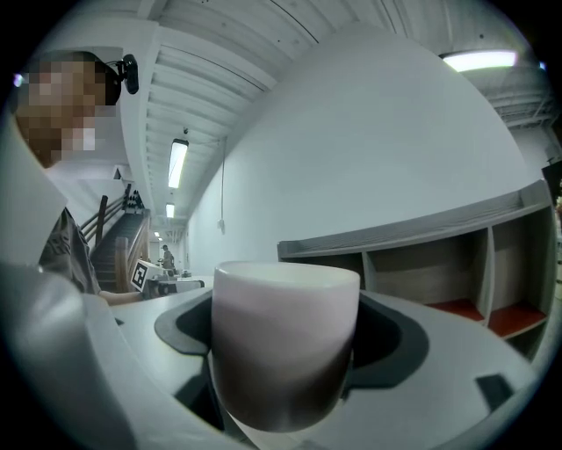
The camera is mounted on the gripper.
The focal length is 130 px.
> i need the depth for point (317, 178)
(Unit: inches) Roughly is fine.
23 inches.
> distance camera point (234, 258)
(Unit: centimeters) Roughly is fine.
114 centimeters.
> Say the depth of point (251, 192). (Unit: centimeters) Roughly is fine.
99 centimeters.
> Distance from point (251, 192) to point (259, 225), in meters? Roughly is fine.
0.29 meters.
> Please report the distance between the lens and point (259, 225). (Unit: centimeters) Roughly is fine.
88 centimeters.
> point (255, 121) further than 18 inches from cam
Yes.
